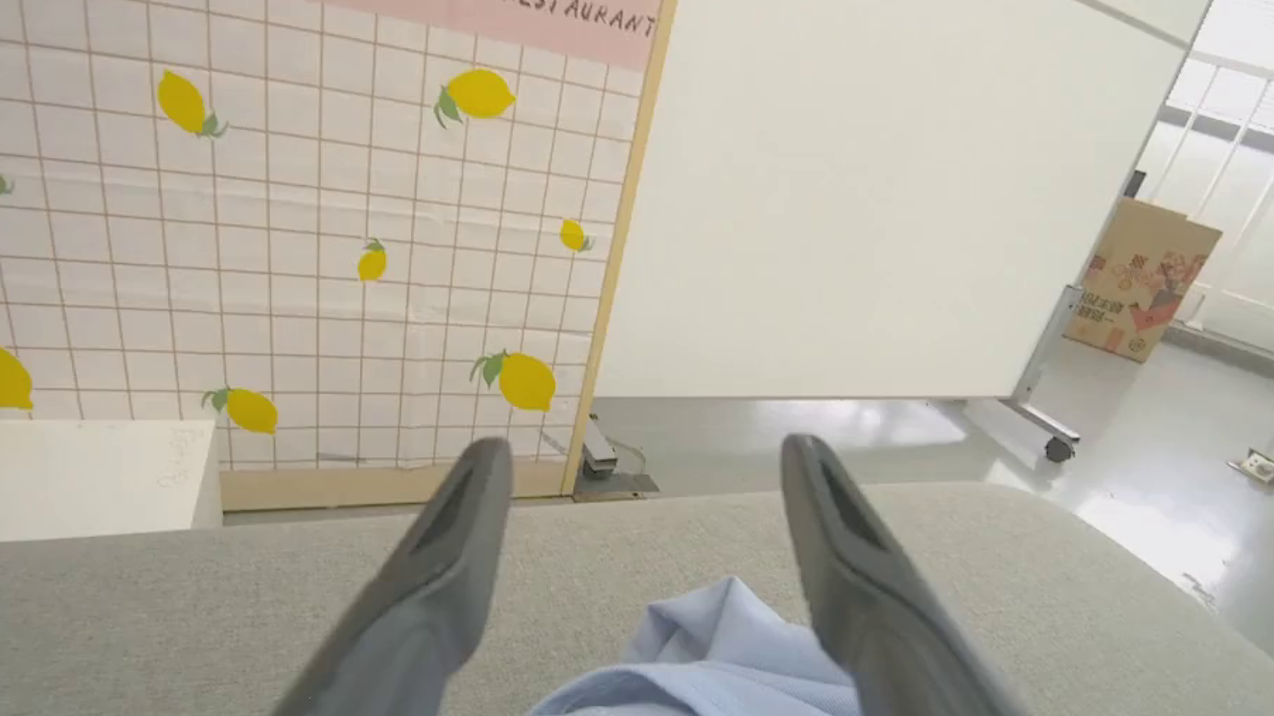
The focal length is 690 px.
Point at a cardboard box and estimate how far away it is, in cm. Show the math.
Pixel: (1157, 246)
Edge pixels: (1108, 349), (1172, 212)
Apparent span = √((1172 - 1108)² + (349 - 212)²) = 151 px
True span ≈ 50.4 cm
Depth = focal length × true span / apparent span = 690 × 50.4 / 151 = 230.3 cm
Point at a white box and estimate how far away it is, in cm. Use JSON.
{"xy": [64, 479], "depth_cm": 69.2}
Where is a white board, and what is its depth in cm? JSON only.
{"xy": [906, 100], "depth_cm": 114.0}
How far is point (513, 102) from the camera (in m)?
0.755
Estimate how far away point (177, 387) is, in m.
0.788
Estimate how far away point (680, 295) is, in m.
1.183
